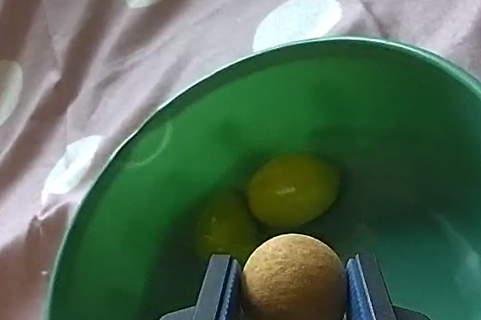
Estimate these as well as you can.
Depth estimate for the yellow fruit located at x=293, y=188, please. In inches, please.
9.8in

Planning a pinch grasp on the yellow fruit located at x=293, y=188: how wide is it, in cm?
4.7cm

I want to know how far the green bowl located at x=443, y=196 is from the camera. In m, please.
0.225m

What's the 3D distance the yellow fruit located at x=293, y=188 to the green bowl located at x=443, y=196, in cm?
7.1cm

